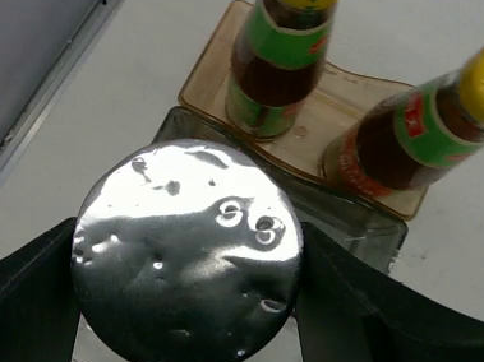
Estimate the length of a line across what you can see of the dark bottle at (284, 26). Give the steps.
Physical span ≈ 3.7 cm
Opposite edges: (249, 15), (327, 41)
Span in pixels = √((327 − 249)² + (41 − 15)²) = 82 px
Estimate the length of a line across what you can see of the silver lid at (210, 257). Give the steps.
Physical span ≈ 5.5 cm
Opposite edges: (72, 257), (300, 257)
Span in pixels = 300 − 72 = 228 px
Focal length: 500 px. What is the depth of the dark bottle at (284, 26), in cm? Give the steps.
Distance = focal length × physical span ÷ span in pixels = 500 × 3.7 ÷ 82 = 22.6 cm
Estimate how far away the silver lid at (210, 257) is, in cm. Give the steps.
Distance = focal length × physical span ÷ span in pixels = 500 × 5.5 ÷ 228 = 12.1 cm
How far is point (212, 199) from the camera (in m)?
0.125
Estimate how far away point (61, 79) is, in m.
0.389
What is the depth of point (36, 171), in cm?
36.6
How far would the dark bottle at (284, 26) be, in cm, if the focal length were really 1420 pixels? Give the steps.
Distance = focal length × physical span ÷ span in pixels = 1420 × 3.7 ÷ 82 = 64.1 cm
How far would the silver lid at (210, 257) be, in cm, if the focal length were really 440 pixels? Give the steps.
Distance = focal length × physical span ÷ span in pixels = 440 × 5.5 ÷ 228 = 10.6 cm
